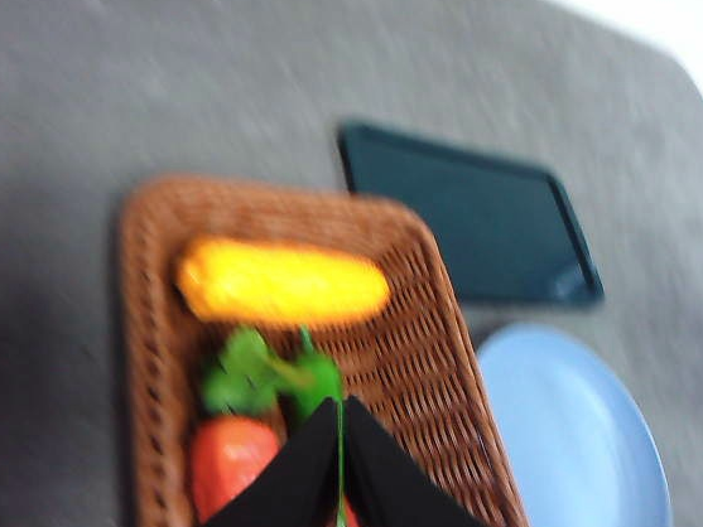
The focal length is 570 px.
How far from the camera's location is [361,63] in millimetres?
542

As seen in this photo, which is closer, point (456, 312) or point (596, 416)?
point (456, 312)

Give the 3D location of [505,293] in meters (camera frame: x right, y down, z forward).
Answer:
(0.131, 0.025, 0.487)

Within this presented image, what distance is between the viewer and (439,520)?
7.7 centimetres

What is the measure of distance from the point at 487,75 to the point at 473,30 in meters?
0.072

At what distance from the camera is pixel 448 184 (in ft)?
1.696

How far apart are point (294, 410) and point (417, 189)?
0.249 metres

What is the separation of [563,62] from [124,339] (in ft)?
2.314

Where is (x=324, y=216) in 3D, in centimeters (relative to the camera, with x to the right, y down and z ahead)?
(-1.6, -2.9, 35.0)

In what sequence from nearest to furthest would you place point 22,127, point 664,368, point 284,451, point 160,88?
point 284,451
point 22,127
point 160,88
point 664,368

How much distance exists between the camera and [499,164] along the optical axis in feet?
1.877

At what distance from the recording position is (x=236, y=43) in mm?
468

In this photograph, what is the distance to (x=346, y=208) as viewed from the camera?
1.158 feet

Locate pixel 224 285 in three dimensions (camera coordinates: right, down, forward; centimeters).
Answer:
(-6.5, 1.1, 29.0)

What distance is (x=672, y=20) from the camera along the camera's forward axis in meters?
0.960

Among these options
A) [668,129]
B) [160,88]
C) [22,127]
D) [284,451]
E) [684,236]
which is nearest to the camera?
[284,451]

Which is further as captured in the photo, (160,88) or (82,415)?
(160,88)

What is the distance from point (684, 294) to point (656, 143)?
27.1cm

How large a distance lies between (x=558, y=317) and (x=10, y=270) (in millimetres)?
427

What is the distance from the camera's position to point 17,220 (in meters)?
0.312

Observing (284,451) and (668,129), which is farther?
(668,129)

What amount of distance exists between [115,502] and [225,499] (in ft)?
0.198

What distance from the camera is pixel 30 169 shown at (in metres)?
0.329
